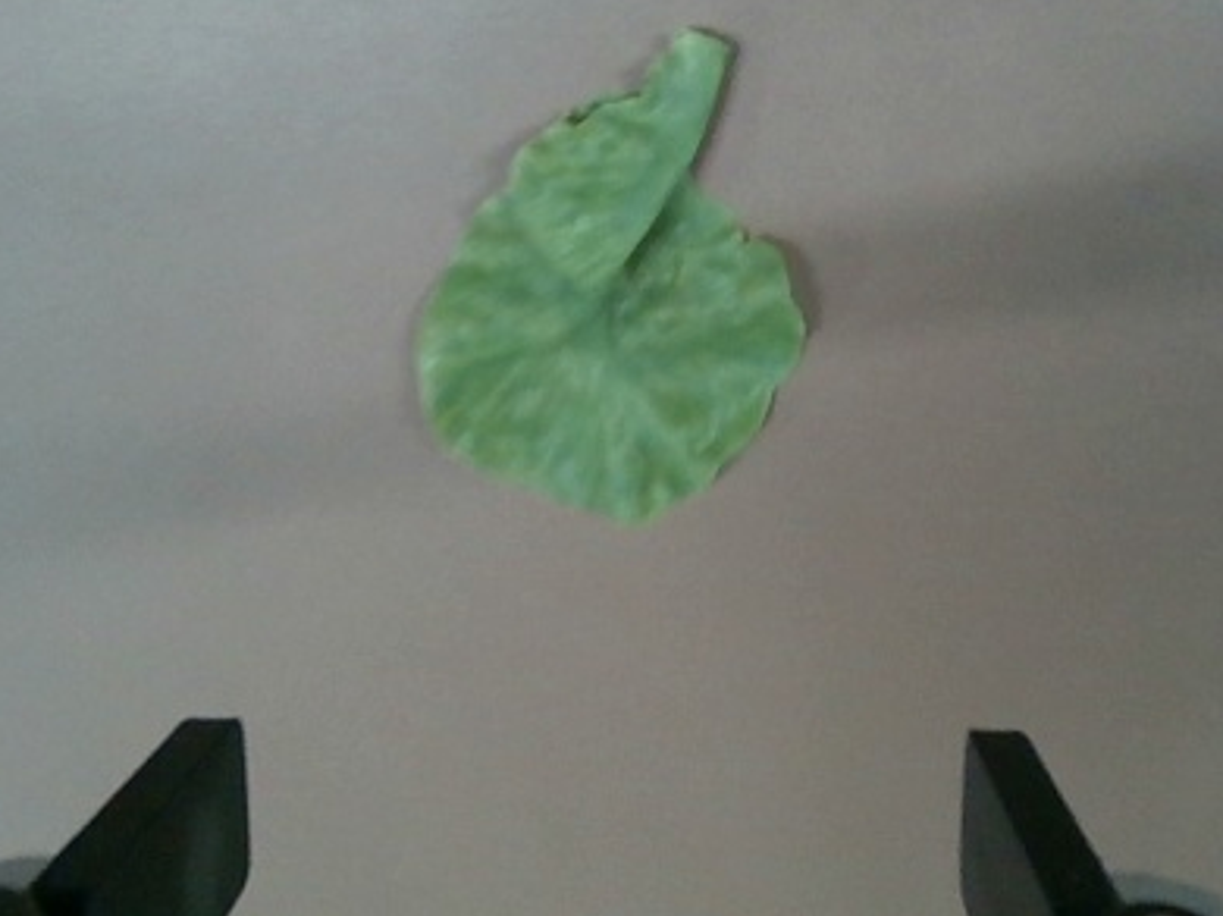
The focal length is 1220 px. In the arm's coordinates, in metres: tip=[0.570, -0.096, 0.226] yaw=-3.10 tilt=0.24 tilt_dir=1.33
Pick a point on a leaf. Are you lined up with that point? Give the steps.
Leaf: at (606, 340)
Where the gripper would land: (695, 319)
Error right in the picture: about -0.027 m
Error up in the picture: about -0.006 m
Picture right, in the arm's axes = (cos(yaw), sin(yaw)) = (cos(-3.10), sin(-3.10)) = (-0.999, -0.042)
Picture up, in the arm's axes = (-sin(yaw), cos(yaw)) = (0.042, -0.999)
Move = error right * picture right + error up * picture up = -0.027 * (-0.999, -0.042) + (-0.006) * (0.042, -0.999) = (0.027, 0.007) m
Target = tip + move = (0.570, -0.096) + (0.027, 0.007) = (0.597, -0.089) m
Distance to move = sqrt(0.027^2 + 0.007^2) = 0.028 m
Lined up (within 0.02 m)? 0.028 >= 0.02, so no
